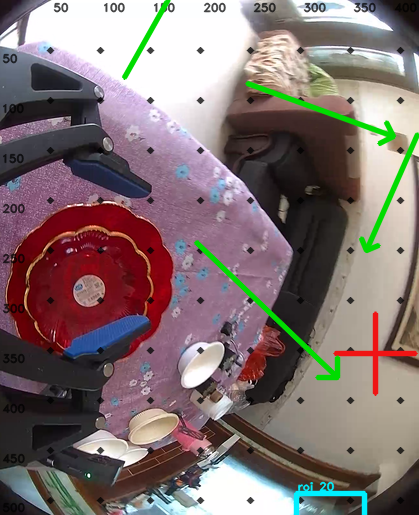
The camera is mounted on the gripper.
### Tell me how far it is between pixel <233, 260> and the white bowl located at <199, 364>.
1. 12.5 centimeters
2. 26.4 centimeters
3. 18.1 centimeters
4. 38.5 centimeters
2.

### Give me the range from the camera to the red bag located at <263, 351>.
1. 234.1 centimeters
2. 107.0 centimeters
2.

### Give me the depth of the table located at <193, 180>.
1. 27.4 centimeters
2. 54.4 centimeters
1.

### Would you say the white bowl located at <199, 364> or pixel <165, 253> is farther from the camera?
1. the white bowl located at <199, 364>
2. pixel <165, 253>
1.

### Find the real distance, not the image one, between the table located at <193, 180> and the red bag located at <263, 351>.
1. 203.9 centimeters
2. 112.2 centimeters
2.

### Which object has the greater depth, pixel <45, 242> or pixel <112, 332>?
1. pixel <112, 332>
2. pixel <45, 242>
2.

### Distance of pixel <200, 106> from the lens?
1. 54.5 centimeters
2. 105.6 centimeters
2.

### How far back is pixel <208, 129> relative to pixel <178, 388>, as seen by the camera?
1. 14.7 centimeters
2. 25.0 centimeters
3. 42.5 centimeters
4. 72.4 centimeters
4.

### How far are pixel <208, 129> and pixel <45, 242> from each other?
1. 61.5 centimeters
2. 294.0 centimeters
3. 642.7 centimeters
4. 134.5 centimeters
4.

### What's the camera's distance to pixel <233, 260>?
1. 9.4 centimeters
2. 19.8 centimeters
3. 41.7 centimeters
3.

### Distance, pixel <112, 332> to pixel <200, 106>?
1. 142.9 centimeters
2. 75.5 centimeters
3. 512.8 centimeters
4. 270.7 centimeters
1.

